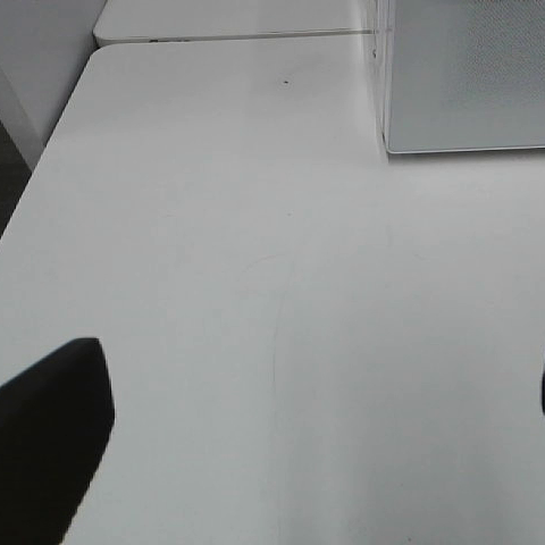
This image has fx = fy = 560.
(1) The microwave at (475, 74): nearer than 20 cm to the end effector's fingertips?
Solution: nope
